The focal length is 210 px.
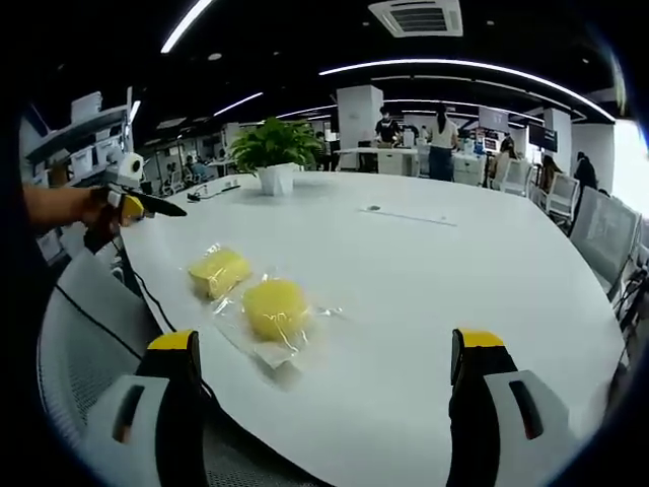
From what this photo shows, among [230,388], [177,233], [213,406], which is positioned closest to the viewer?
[213,406]

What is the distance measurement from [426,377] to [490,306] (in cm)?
15.6

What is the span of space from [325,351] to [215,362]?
13.5 cm

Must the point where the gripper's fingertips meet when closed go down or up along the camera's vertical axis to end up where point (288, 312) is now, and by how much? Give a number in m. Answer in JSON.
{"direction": "down", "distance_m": 0.027}

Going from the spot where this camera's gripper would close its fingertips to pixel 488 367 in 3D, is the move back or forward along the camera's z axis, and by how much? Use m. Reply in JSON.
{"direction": "back", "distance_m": 0.070}

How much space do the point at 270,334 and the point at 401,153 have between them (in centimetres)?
320.0

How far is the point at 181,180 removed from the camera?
17.100ft

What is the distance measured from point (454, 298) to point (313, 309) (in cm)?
20.7

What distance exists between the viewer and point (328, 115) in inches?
214.31

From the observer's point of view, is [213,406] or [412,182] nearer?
[213,406]

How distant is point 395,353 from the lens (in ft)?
0.675

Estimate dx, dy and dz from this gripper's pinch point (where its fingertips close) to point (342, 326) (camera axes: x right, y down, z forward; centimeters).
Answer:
(0.9, 5.4, 12.6)

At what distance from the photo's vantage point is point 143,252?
500 millimetres

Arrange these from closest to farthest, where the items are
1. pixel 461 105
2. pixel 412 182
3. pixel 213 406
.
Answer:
1. pixel 213 406
2. pixel 412 182
3. pixel 461 105

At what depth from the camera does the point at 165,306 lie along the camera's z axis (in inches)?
11.33

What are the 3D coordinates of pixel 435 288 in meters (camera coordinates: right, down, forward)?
(0.168, 0.075, 0.292)

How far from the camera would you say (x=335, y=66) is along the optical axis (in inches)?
129.03

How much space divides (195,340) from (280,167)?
800 mm

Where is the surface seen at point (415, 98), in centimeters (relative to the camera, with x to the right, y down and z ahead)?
(256.1, -404.6, 477.8)

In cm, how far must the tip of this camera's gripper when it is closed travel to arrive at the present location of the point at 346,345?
11.9

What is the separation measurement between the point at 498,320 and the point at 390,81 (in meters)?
6.353

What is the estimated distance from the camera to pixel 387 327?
0.242 meters

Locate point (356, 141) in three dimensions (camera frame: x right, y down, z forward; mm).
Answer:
(819, -2649, 5305)

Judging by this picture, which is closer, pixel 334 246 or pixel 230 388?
pixel 230 388

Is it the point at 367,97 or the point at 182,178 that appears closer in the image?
the point at 367,97

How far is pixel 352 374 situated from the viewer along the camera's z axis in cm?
18.9

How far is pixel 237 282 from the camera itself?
0.342 m
